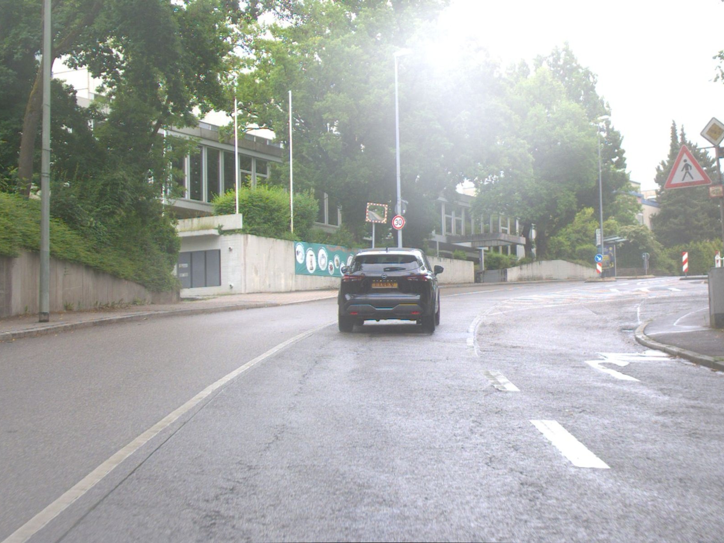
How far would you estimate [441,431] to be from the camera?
1320 cm

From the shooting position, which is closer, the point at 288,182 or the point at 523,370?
the point at 523,370

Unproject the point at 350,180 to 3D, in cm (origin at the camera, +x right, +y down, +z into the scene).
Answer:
(-56, -429, 7366)

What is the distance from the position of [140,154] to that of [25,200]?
13847mm

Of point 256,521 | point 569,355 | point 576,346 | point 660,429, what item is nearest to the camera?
point 256,521

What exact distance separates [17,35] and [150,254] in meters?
7.27

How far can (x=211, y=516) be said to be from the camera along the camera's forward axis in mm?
9012

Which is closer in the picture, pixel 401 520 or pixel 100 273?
pixel 401 520

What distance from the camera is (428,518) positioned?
9.01 metres

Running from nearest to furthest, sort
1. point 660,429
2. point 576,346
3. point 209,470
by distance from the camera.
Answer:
point 209,470, point 660,429, point 576,346

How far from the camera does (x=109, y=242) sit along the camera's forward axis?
131ft

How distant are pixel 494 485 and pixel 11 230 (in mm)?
23867

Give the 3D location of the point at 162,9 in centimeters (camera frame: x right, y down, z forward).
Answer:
(-513, -667, 3983)

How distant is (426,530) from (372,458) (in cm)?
277

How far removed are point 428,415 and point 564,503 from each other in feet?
16.4

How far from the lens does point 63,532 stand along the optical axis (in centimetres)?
844

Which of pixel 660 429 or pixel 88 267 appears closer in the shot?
pixel 660 429

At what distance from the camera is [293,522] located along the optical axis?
876cm

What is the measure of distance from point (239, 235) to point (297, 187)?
17.7 ft

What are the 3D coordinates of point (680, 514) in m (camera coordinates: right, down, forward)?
(1.88, 1.43, 9.16)

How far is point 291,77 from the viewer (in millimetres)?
71095

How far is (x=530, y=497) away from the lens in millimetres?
9689

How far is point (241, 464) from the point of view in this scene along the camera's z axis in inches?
444
